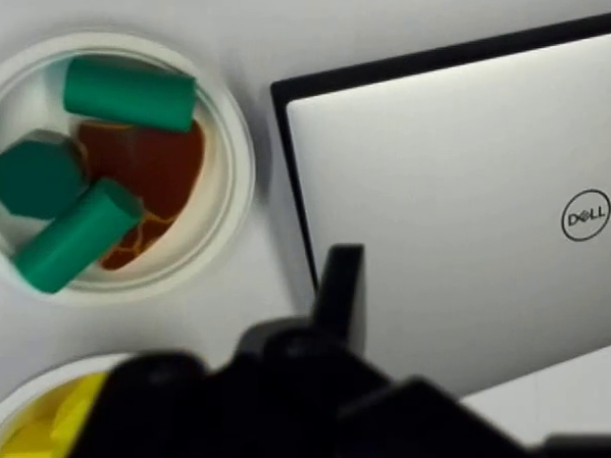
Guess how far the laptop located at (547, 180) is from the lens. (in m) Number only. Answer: 0.444
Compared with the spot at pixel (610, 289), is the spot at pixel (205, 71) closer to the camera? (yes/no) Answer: yes
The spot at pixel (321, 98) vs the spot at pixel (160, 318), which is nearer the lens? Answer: spot at pixel (321, 98)
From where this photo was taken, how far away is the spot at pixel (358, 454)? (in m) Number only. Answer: 0.093
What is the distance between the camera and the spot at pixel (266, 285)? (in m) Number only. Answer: 0.476
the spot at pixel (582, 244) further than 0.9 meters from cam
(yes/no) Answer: no
